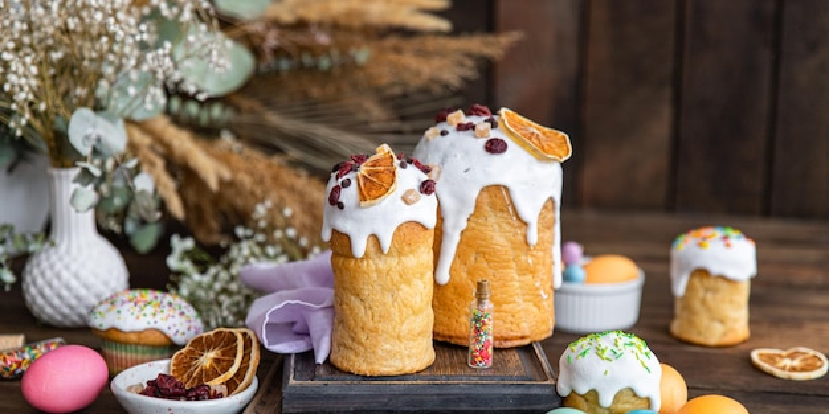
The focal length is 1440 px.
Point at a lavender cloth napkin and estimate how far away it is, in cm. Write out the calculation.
Pixel: (293, 304)
Edges: (282, 263), (317, 363)
Size in the image = √((317 − 282)² + (363 − 263)²) = 106 px
True size ≈ 7.5 cm
Depth = focal length × true size ÷ size in the image = 1440 × 7.5 ÷ 106 = 101.9 cm
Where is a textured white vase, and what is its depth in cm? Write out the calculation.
Pixel: (70, 262)
Edges: (69, 327), (73, 168)
Size in the image = √((73 − 69)² + (327 − 168)²) = 159 px
True size ≈ 12.3 cm
Depth = focal length × true size ÷ size in the image = 1440 × 12.3 ÷ 159 = 111.4 cm
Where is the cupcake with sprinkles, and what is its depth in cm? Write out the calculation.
Pixel: (711, 286)
Edges: (709, 345), (715, 226)
Size in the image = √((715 − 709)² + (345 − 226)²) = 119 px
True size ≈ 9.1 cm
Depth = focal length × true size ÷ size in the image = 1440 × 9.1 ÷ 119 = 110.1 cm
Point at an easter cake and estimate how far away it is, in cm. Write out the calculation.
Pixel: (495, 221)
Edges: (485, 107), (501, 345)
Size in the image = √((501 − 485)² + (345 − 107)²) = 239 px
True size ≈ 16.4 cm
Depth = focal length × true size ÷ size in the image = 1440 × 16.4 ÷ 239 = 98.8 cm
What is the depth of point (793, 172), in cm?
154.1
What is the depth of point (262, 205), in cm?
125.2
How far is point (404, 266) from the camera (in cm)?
93.8
